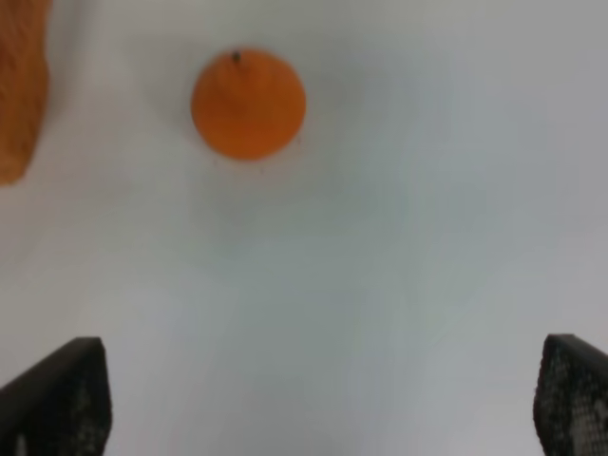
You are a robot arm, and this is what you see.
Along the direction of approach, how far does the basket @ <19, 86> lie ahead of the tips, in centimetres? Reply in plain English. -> Ignoring sideways offset, the basket @ <19, 86> is ahead of the fingertips along the approach axis by 30.4 cm.
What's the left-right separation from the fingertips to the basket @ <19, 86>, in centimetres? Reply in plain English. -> With respect to the gripper tips, the lateral displacement of the basket @ <19, 86> is 19.6 cm left.
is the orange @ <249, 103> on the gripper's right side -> no
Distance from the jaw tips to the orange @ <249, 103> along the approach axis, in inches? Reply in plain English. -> The orange @ <249, 103> lies ahead of the gripper tips, along the gripper axis, by 11.6 in.
